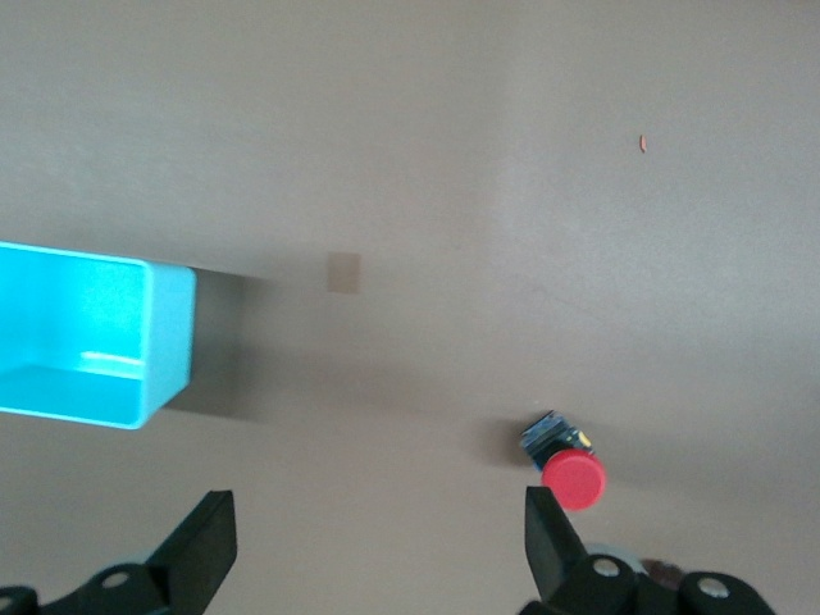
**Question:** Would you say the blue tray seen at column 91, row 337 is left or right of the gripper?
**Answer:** left

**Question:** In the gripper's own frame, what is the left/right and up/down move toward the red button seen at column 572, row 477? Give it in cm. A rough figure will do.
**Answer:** 10 cm right; 5 cm down

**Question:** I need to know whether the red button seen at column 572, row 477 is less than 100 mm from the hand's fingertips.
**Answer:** nope

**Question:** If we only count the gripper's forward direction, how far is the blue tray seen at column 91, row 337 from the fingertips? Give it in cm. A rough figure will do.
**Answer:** around 22 cm

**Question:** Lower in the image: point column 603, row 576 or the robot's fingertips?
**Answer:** point column 603, row 576

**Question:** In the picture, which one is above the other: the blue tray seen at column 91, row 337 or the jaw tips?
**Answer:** the blue tray seen at column 91, row 337

